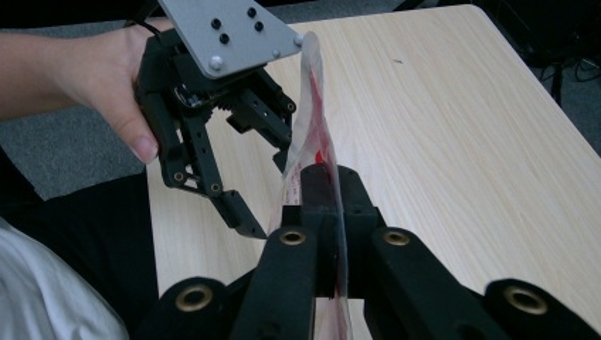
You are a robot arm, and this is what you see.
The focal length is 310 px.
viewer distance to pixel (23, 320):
11 in.
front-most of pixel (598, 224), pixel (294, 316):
Pixel (294, 316).
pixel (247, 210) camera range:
8 in.
